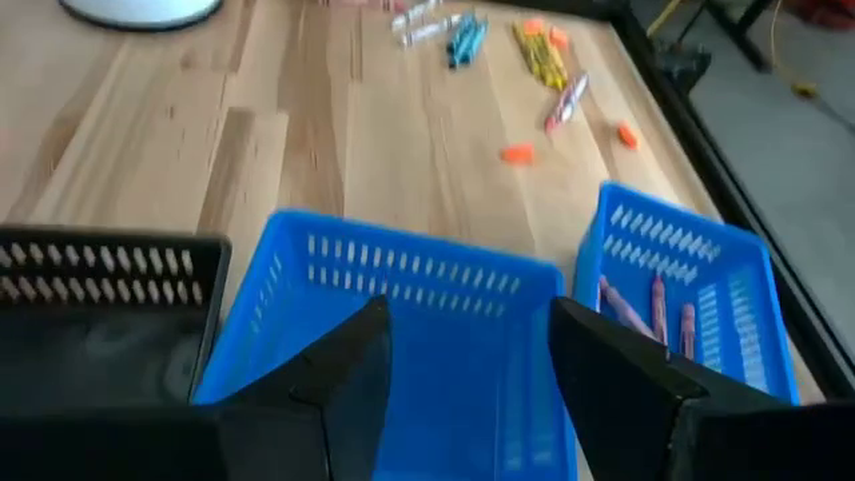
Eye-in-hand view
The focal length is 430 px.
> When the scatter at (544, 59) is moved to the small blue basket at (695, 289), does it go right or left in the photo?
Right
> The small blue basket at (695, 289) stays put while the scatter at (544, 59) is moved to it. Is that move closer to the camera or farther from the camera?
Closer
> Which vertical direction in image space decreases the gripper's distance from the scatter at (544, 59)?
Up
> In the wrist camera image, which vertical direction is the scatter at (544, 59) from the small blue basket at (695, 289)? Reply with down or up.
Up
